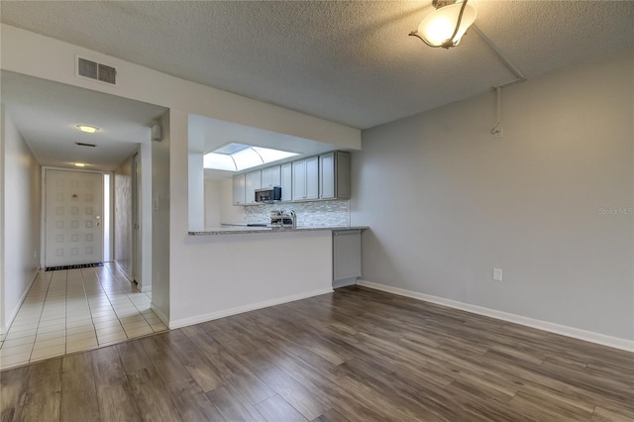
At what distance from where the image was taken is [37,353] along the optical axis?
229 centimetres

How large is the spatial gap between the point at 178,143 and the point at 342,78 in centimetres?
172

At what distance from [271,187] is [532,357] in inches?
187

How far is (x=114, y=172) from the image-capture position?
6590 mm

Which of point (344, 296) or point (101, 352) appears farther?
point (344, 296)

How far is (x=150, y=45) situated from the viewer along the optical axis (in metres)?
2.28

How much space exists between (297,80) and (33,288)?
482 centimetres

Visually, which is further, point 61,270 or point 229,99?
point 61,270

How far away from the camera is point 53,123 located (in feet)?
10.7

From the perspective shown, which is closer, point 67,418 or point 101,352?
point 67,418

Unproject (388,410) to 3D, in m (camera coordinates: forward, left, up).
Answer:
(1.64, -0.40, -1.12)

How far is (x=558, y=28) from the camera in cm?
212

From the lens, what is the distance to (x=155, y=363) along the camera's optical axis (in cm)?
215

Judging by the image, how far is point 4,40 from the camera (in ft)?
6.66

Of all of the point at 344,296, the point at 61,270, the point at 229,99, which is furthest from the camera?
the point at 61,270

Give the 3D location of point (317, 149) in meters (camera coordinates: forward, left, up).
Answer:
(4.55, -0.01, 0.96)

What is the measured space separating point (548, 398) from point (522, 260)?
5.04 ft

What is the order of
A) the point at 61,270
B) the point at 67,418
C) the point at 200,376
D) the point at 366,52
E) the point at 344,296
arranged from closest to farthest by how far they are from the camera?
the point at 67,418, the point at 200,376, the point at 366,52, the point at 344,296, the point at 61,270

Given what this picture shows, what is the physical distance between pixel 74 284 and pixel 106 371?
3365 mm

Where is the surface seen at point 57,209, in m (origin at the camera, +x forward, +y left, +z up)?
(6.12, 5.43, 0.03)

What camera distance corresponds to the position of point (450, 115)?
3.54 m

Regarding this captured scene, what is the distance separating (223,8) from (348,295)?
341 cm

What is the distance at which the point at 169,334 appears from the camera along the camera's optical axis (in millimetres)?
2668
